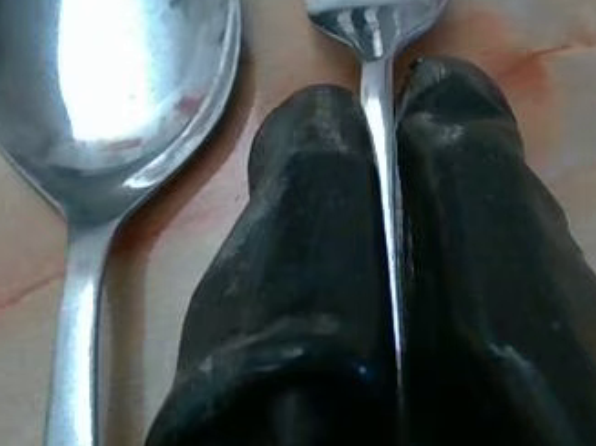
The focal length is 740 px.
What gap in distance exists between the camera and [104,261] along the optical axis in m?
0.101

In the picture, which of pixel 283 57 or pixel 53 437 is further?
pixel 283 57

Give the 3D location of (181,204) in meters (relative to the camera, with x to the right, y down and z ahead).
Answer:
(-0.016, -0.003, 0.106)

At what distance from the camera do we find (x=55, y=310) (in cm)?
10.0

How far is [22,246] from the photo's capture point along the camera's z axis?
10.5 cm

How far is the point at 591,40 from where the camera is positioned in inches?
4.59

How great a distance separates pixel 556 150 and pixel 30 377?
0.080m

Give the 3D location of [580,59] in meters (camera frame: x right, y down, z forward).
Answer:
(0.046, -0.027, 0.115)

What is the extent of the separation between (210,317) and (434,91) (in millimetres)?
47

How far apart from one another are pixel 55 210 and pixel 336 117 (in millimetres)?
42

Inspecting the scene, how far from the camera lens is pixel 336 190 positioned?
77 mm

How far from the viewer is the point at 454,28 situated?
0.119 m

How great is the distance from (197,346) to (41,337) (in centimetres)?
3.6

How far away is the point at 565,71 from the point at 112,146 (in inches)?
2.80

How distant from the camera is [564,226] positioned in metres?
0.078

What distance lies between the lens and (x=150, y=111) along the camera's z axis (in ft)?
0.350

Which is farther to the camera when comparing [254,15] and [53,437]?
[254,15]

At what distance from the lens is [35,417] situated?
0.306 feet

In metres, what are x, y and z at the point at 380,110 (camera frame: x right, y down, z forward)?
(0.012, -0.017, 0.109)

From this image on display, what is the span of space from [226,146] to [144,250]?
0.019 meters
